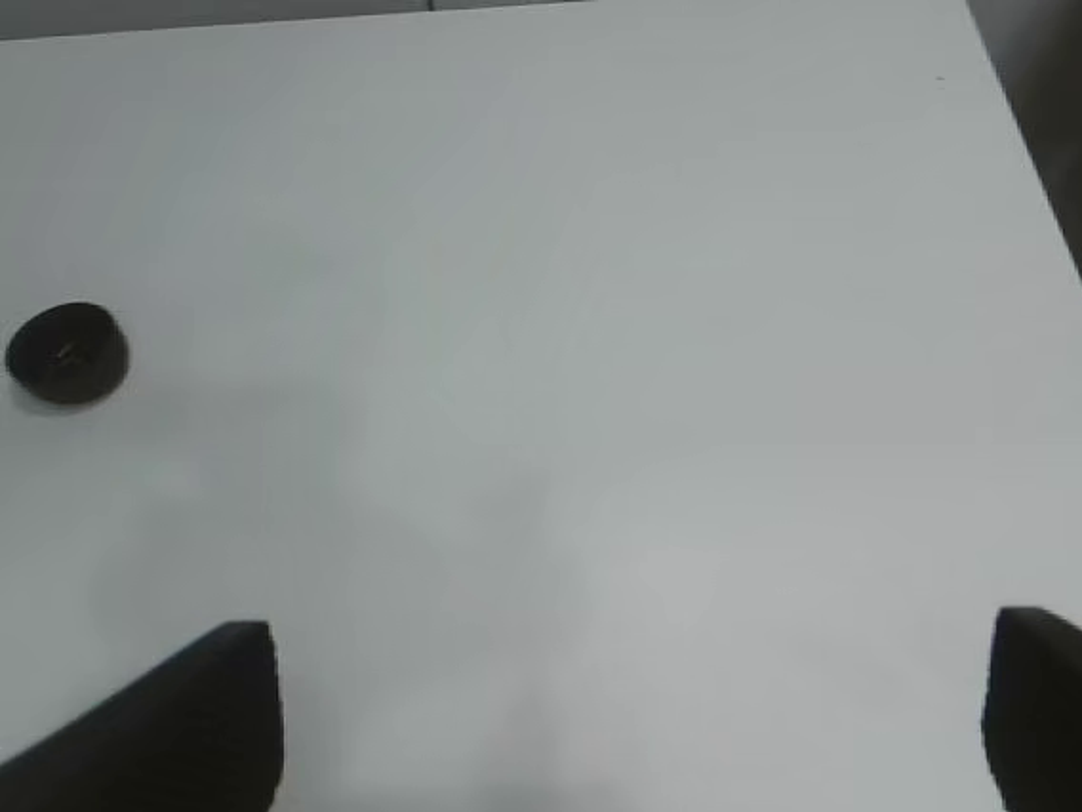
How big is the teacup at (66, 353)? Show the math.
Physical size ≈ 4.4 cm
Endpoints: (44, 313), (94, 403)
Size in the image = √((94 - 44)² + (403 - 313)²) = 103 px
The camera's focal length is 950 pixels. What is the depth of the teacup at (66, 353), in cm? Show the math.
Depth = focal length · physical size / size in the image = 950 · 4.4 / 103 = 40.6 cm
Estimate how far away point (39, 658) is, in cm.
36.2
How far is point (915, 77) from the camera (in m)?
0.554
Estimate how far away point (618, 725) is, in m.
0.349
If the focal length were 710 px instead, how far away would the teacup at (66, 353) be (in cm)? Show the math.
Depth = focal length · physical size / size in the image = 710 · 4.4 / 103 = 30.3 cm
